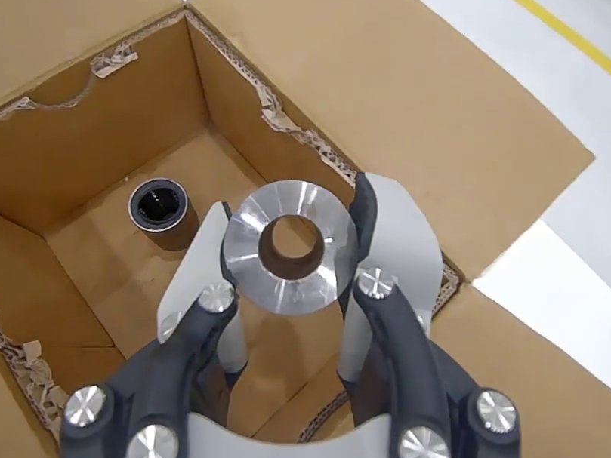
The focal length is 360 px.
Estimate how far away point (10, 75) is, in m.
0.25
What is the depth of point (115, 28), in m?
0.27
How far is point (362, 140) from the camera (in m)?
0.25
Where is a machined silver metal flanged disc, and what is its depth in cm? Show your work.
Position in the image: (282, 285)
Endpoints: (290, 180), (290, 315)
Apparent size = 315 − 180 = 135 px
Actual size ≈ 3.8 cm
Depth = focal length × actual size ÷ apparent size = 360 × 3.8 ÷ 135 = 10.1 cm
